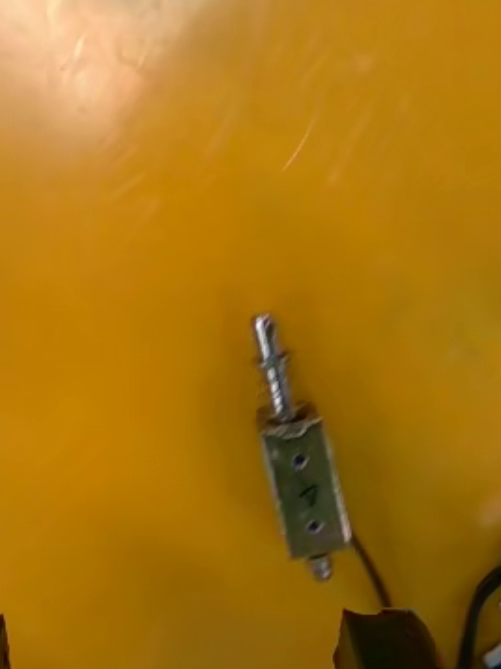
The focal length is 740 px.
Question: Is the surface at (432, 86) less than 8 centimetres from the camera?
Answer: Nope.

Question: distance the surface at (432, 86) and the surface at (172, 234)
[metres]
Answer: 0.06 metres.

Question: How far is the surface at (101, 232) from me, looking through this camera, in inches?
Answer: 6 inches.

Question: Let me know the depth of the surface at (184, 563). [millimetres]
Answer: 179 millimetres.

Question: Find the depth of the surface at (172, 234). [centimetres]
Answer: 16 centimetres.

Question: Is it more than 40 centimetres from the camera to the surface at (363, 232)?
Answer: Nope.

